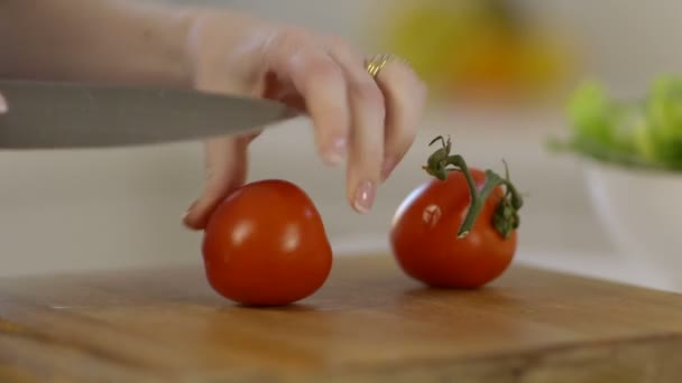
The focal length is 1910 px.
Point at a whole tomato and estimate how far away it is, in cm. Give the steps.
Pixel: (457, 225)
Edges: (426, 283), (486, 170)
Size in the image = sqrt((486 - 426)**2 + (283 - 170)**2) = 128 px
Real size ~ 6.6 cm
Depth = focal length * real size / size in the image = 1910 * 6.6 / 128 = 98.5 cm
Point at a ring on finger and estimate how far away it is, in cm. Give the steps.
Pixel: (379, 63)
Edges: (366, 68), (396, 56)
Size in the image = sqrt((396 - 366)**2 + (68 - 56)**2) = 32 px
Real size ~ 1.7 cm
Depth = focal length * real size / size in the image = 1910 * 1.7 / 32 = 101.5 cm
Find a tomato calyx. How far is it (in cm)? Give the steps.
Pixel: (478, 197)
Edges: (429, 145), (517, 226)
Size in the image = sqrt((517 - 429)**2 + (226 - 145)**2) = 120 px
Real size ~ 6.1 cm
Depth = focal length * real size / size in the image = 1910 * 6.1 / 120 = 97.1 cm
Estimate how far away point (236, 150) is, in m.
0.988
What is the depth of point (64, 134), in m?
0.903
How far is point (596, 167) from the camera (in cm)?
119.1
